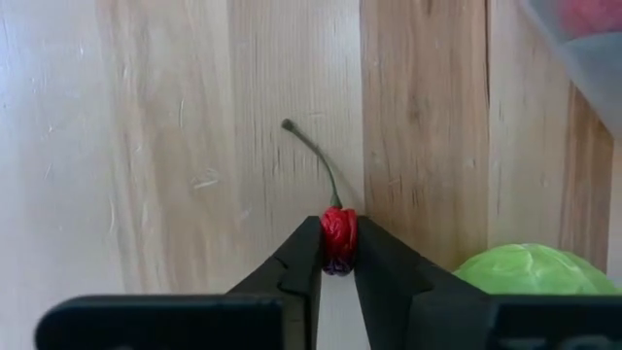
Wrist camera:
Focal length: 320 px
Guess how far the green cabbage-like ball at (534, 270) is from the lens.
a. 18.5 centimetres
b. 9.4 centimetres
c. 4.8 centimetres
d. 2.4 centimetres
b
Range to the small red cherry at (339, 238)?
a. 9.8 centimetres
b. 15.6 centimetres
a
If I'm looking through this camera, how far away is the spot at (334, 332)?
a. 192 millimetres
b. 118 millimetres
b
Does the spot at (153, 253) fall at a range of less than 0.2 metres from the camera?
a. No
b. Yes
b
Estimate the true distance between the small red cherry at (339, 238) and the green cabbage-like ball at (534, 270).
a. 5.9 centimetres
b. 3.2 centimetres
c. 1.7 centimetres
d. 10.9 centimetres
a
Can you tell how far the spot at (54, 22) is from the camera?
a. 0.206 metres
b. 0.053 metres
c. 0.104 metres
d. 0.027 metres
c
